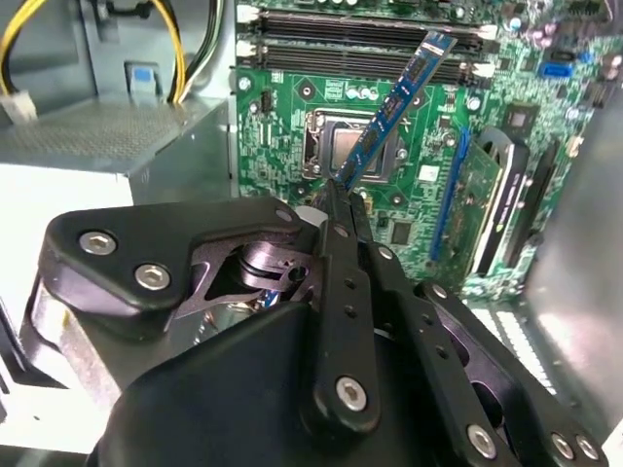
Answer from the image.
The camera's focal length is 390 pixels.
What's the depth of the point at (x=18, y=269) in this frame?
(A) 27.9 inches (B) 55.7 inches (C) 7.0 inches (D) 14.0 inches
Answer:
C
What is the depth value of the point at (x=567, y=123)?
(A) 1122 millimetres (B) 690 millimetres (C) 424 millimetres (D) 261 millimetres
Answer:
D
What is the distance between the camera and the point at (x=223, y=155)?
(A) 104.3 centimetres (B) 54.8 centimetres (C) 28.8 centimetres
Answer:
C
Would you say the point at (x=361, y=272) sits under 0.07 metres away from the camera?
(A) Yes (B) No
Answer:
B
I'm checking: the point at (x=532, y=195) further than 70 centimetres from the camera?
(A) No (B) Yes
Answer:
A
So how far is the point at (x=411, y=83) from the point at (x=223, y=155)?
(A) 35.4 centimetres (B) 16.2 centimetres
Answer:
B
